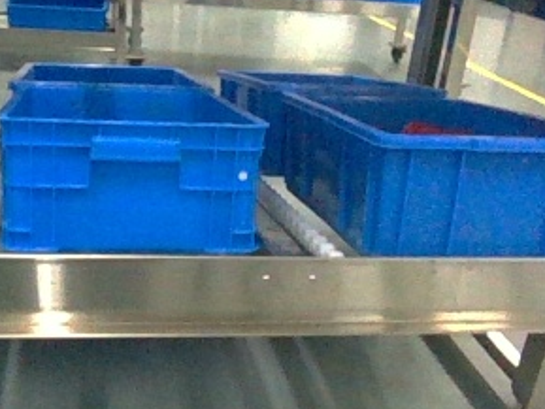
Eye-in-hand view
- camera-nearest of point (72, 404) and point (219, 157): Point (219, 157)
- estimated depth of point (195, 159): 92.6cm
- point (457, 161) z distance from camera: 98.0cm
